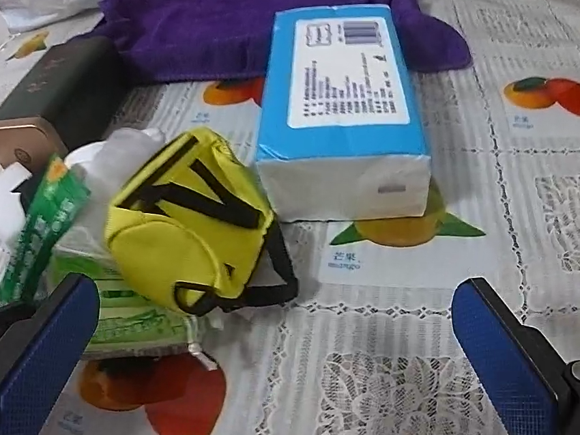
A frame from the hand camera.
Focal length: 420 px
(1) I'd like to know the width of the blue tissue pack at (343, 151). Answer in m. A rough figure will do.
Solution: Roughly 0.09 meters.
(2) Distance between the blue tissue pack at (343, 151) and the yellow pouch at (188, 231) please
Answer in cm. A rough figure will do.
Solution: 8 centimeters or so.
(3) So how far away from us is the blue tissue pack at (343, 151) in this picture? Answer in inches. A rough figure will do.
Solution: I'd estimate 8 inches.
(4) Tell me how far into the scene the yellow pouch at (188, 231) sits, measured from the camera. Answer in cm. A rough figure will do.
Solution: 18 centimeters.
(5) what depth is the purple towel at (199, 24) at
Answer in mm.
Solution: It's 441 millimeters away.
